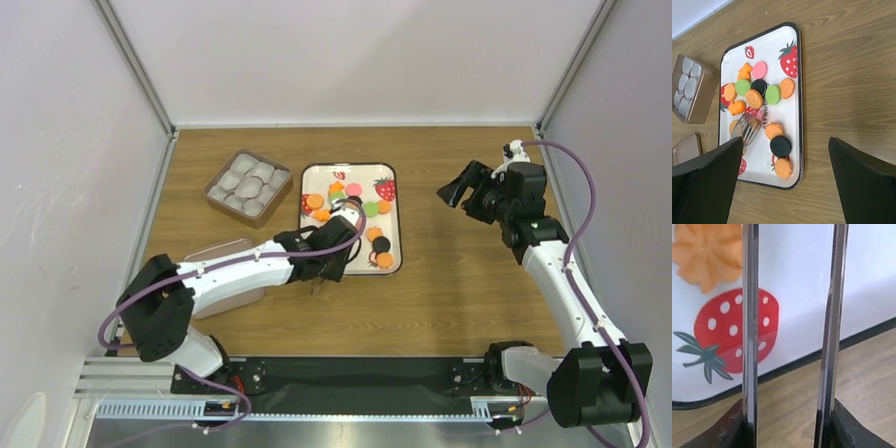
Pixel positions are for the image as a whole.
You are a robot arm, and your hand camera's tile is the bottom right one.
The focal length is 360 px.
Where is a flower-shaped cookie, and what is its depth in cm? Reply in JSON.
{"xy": [708, 245], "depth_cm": 18.2}
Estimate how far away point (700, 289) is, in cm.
19.9
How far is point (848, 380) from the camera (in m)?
0.215
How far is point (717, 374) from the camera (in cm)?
20.6
